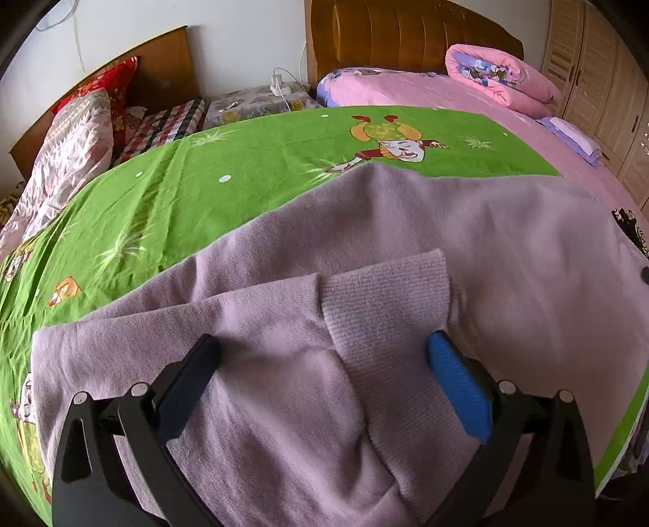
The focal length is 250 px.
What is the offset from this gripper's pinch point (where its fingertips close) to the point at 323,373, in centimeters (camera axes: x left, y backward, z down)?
(0.0, 2.5, 1.3)

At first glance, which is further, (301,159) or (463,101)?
(463,101)

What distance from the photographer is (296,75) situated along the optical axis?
112.1cm

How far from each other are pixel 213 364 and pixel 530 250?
237 millimetres

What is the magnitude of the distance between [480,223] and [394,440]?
0.16m

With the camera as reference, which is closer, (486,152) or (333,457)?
(333,457)

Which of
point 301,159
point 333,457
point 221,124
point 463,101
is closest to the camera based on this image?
point 333,457

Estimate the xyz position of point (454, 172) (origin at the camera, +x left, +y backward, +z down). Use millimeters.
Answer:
(-144, -235, -105)

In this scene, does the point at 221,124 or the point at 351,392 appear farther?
the point at 221,124

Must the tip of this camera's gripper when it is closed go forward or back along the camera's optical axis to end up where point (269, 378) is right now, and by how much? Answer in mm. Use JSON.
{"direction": "back", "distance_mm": 23}

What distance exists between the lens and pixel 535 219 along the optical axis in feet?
0.56

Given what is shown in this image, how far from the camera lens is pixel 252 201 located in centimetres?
20.4

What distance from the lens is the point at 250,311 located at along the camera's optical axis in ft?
0.38

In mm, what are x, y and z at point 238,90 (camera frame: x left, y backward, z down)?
(476, -1096, -999)

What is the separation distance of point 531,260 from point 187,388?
9.32 inches

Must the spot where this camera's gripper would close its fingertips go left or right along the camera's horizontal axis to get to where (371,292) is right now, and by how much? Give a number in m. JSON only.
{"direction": "right", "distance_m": 0.023}

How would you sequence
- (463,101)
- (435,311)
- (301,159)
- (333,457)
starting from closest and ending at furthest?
(333,457)
(435,311)
(301,159)
(463,101)

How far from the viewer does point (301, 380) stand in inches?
4.18

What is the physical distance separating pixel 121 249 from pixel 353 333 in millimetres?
218

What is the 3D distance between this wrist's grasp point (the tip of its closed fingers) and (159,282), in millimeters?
105

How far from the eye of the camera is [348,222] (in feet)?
0.51

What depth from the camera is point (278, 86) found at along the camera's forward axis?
0.98 metres

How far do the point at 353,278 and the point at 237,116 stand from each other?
1.09 m

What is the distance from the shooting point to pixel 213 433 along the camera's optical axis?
0.305 ft

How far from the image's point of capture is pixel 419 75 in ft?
3.15

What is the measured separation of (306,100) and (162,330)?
1.14 metres

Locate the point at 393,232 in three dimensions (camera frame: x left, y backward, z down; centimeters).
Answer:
(-4.5, -15.5, -2.2)
